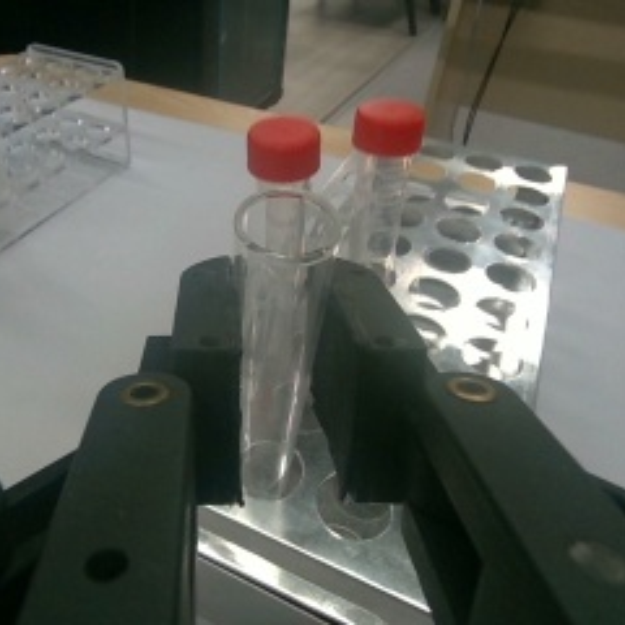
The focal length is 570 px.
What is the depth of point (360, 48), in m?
2.91
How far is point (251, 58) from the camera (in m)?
1.80
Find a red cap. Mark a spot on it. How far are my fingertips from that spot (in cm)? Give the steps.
Where the fingertips would meet: pixel (278, 345), depth ≈ 11.2 cm
Red cap: pixel (285, 152), depth ≈ 15.4 cm
Ahead = object depth − fingertip depth = 15.4 − 11.2 = 4.2 cm
Right of the fingertips ≈ 0.5 cm
Down from the fingertips ≈ -5.0 cm
Distance = √(ahead² + right² + down²) = √(4.2² + 0.5² + (-5.0)²) = 6.5 cm
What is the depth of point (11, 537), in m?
0.06
